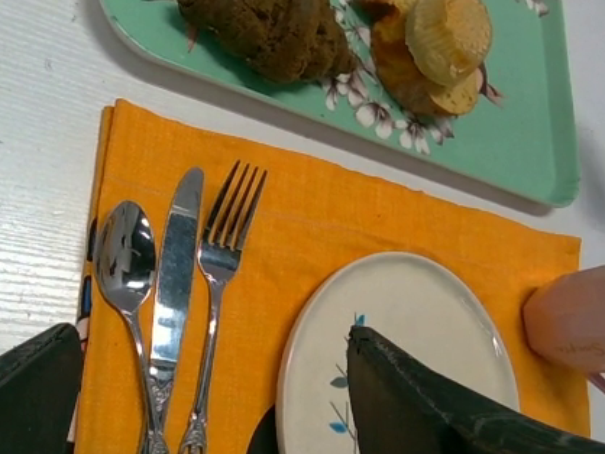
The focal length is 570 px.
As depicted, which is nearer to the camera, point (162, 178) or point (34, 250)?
point (34, 250)

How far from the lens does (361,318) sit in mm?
361

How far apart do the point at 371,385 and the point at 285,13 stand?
26.7 cm

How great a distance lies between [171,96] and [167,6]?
5.6cm

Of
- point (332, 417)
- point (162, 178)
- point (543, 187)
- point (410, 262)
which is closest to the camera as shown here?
point (162, 178)

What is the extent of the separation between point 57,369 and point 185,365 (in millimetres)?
175

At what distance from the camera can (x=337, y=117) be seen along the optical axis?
1.328 feet

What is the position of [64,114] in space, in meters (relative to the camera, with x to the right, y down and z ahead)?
(-0.123, -0.058, 0.287)

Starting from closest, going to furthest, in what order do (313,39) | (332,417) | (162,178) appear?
(162,178)
(332,417)
(313,39)

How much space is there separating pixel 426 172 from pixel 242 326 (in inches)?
8.18

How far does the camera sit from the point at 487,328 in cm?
42.6

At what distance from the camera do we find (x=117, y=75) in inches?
12.29

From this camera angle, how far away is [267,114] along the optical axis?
369mm

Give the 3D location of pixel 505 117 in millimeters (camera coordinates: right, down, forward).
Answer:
(176, -95, 531)

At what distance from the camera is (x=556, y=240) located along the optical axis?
0.519m

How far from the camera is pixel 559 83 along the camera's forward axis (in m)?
0.586

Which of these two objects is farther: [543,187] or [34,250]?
[543,187]

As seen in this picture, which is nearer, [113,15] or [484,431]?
[484,431]

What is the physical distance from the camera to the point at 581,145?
1.999 ft

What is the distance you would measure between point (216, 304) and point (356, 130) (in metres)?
0.174

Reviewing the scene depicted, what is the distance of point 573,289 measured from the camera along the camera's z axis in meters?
0.445

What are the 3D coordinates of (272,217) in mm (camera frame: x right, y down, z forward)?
(-19, -5, 344)

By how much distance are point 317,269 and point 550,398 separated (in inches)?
9.48
